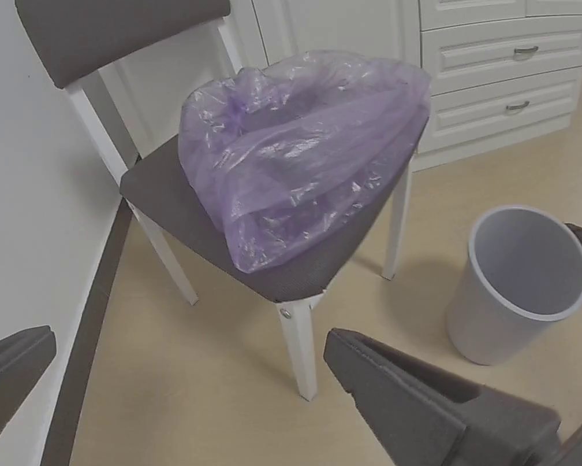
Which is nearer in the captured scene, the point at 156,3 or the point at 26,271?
the point at 156,3

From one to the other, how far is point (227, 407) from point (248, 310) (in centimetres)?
23.5

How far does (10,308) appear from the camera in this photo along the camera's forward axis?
414mm

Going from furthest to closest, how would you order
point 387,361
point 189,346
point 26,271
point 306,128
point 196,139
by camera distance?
point 189,346
point 26,271
point 196,139
point 306,128
point 387,361

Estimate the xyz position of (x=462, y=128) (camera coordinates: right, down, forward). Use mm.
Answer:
(558, -298, 897)

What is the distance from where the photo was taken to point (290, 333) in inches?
14.14

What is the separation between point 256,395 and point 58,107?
92.0 centimetres

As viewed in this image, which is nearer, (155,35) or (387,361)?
(387,361)

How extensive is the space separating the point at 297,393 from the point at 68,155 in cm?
84.6

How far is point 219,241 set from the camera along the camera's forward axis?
11.68 inches

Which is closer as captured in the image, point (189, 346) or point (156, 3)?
point (156, 3)

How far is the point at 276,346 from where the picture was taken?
66.9 centimetres

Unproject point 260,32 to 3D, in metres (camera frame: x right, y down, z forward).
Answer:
(-0.042, -0.440, 0.578)

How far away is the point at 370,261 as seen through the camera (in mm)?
793

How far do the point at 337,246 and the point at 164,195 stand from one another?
0.752 ft

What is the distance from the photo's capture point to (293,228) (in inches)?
9.31

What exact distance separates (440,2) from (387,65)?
0.464m

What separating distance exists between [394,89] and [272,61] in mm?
428

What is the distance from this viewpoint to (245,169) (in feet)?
0.719

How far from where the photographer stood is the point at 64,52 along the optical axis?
0.279 metres

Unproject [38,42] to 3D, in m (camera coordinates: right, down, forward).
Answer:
(-0.324, -0.256, 0.250)

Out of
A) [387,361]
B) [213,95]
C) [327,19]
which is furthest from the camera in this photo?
[327,19]

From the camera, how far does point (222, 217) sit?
220 mm
